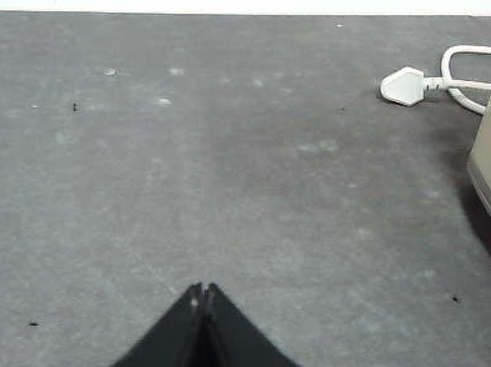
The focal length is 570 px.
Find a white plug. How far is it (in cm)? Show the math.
Pixel: (406, 86)
Endpoints: (402, 69), (419, 101)
Apparent span = √((419 - 402)² + (101 - 69)²) = 36 px
Physical span ≈ 3.2 cm
Depth = focal length × physical span / apparent span = 570 × 3.2 / 36 = 50.7 cm
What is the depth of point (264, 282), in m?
0.30
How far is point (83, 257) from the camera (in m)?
0.32
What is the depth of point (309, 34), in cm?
66.2
